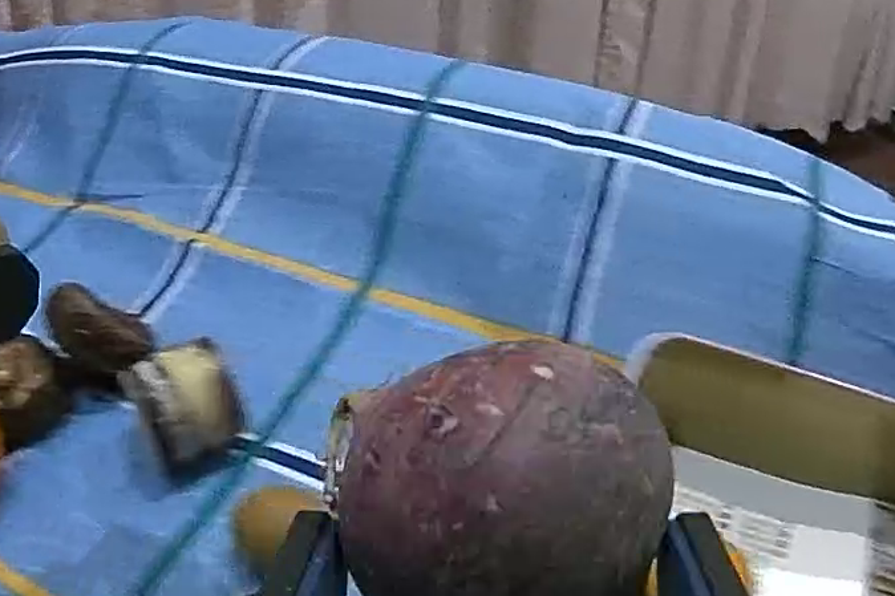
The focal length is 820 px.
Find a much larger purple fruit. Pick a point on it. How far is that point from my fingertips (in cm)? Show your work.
Where the fingertips would meet: at (503, 545), depth ≈ 12.9 cm
Much larger purple fruit: at (505, 493), depth ≈ 9.6 cm
Forward = object depth − fingertip depth = 9.6 − 12.9 = -3.3 cm
Right of the fingertips ≈ 0.0 cm
Down from the fingertips ≈ -1.6 cm
Straight-line distance = √(forward² + right² + down²) = √((-3.3)² + 0.0² + (-1.6)²) = 3.7 cm
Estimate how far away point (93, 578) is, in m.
0.196
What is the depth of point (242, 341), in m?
0.276
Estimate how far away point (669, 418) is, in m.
0.242
